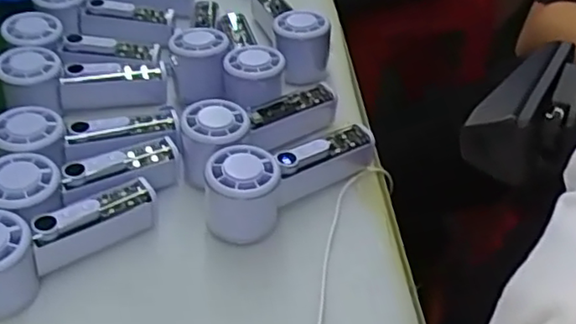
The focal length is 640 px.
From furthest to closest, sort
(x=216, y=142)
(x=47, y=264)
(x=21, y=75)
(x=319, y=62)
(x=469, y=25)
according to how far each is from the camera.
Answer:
(x=469, y=25), (x=319, y=62), (x=21, y=75), (x=216, y=142), (x=47, y=264)

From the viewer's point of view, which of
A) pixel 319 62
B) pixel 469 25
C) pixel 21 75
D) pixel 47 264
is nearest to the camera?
pixel 47 264

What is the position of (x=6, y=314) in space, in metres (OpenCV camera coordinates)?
(-0.200, 0.108, 0.452)

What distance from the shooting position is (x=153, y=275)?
486mm

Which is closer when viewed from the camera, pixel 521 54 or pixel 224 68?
pixel 224 68

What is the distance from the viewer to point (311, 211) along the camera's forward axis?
53.3cm

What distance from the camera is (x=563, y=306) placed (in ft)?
0.629

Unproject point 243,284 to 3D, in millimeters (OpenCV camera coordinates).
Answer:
(-34, 93, 483)

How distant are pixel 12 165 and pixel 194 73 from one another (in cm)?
19.2

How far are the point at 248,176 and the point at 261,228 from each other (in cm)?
5.4

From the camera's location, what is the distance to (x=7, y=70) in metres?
0.573

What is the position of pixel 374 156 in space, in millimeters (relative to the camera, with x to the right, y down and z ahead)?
(76, -5, 568)

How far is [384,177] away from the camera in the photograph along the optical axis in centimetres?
58.1

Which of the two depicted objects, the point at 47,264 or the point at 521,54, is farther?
the point at 521,54

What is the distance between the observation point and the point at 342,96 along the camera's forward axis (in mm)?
774

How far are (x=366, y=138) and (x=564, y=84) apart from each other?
299 mm

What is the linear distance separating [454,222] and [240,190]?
59.9 cm

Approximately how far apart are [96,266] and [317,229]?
0.175 meters

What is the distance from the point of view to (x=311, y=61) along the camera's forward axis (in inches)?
25.58

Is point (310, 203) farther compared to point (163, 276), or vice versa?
point (310, 203)

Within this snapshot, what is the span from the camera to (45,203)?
0.469 metres

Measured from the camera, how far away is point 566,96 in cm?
25.3

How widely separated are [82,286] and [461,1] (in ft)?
3.670
